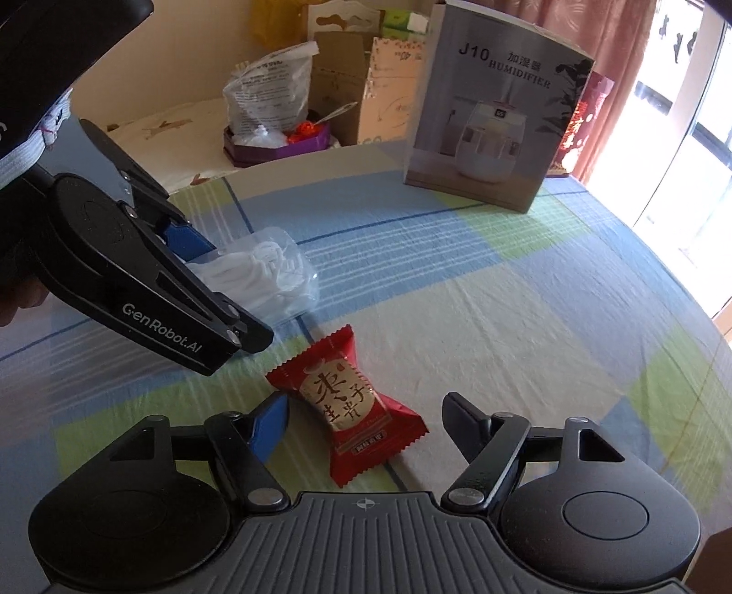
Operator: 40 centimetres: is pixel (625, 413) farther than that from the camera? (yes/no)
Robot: no
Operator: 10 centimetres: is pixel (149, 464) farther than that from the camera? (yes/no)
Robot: no
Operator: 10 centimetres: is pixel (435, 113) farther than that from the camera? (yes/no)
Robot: yes
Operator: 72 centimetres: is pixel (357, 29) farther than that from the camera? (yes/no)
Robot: yes
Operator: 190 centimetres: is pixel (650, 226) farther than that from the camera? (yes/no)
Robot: no
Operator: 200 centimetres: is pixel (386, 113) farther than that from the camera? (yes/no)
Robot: no
